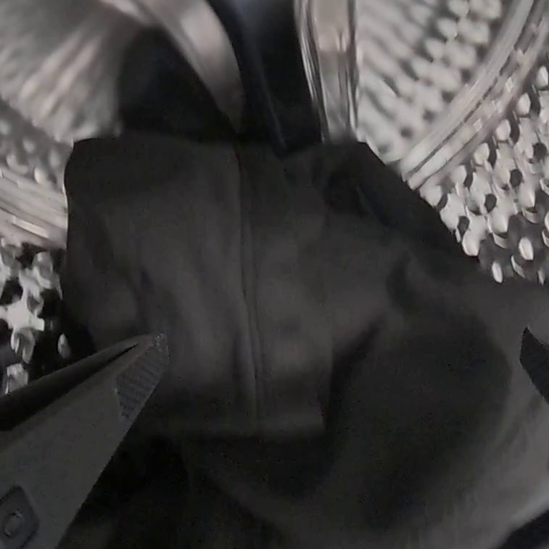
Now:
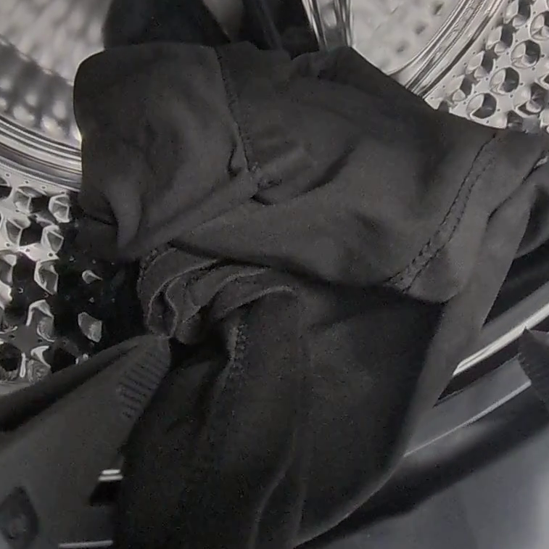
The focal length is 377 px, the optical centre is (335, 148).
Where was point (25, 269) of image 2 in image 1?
[2, 334]
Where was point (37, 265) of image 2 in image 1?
[14, 331]
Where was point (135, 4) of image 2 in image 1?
[137, 76]
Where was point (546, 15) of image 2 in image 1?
out of view
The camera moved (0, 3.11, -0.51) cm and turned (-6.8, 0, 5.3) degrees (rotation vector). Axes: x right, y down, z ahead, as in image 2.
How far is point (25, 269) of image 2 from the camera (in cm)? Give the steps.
Match in image 1: (2, 334)
Lens distortion: too large to triangulate
Depth ~ 16.7 cm
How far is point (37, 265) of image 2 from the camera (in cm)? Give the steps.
Match in image 1: (14, 331)
Lens distortion: too large to triangulate
Depth ~ 17.5 cm
